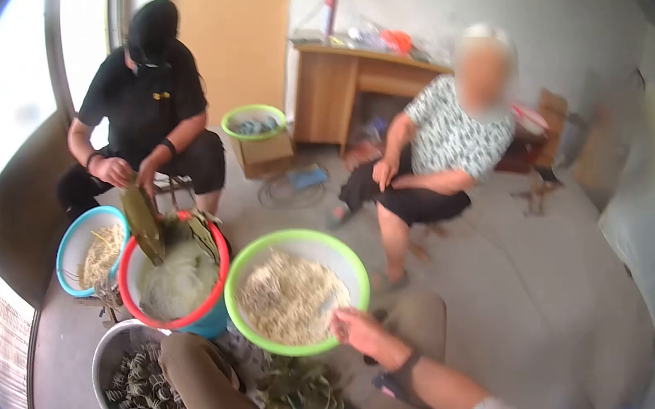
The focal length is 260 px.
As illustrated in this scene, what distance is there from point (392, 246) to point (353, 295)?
27.2 centimetres

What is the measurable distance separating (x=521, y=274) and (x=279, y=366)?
4.543 feet

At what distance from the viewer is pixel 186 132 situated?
76.3cm

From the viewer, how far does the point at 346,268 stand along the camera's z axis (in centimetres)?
69.6

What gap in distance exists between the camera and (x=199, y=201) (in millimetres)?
936

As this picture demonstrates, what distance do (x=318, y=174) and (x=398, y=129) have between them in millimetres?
702

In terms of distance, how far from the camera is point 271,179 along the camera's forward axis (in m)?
1.379

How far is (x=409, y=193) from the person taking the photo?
879 mm

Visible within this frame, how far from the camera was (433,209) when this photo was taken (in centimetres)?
86.7

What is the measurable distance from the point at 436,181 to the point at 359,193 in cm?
29.4

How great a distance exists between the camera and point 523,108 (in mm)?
1316

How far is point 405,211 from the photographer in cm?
87.2

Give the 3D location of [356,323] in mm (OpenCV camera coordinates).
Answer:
(55, 232, 458)

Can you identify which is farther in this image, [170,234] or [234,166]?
[234,166]

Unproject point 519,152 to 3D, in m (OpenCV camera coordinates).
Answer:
(1.955, -0.551, 2.036)

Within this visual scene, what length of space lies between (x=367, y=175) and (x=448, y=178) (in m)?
0.301

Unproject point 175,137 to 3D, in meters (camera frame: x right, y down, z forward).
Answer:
(-0.519, -0.229, 0.737)

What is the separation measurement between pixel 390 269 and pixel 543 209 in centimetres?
163.8

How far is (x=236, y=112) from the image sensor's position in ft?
4.790
